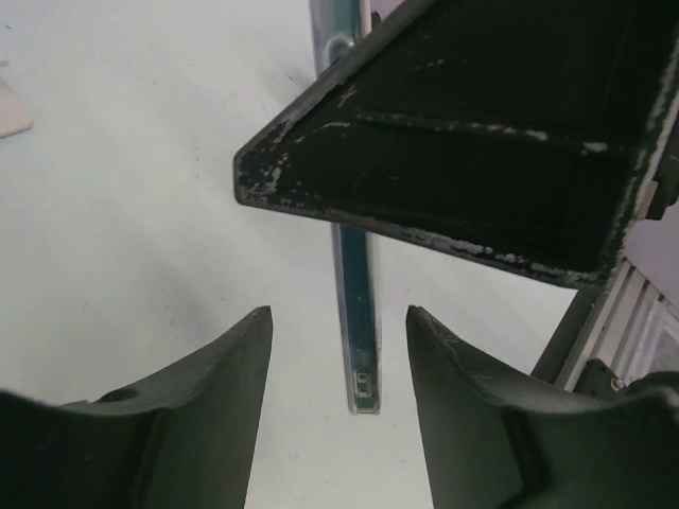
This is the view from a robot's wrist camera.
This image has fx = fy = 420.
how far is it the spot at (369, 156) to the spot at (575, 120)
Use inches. about 1.5 in
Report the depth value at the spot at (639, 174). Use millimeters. about 64 mm
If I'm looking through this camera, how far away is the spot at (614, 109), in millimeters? about 66 mm
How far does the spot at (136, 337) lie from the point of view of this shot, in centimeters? about 33.0 cm
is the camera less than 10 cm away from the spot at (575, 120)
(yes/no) yes
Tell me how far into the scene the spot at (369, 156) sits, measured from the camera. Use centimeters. about 8.7 cm
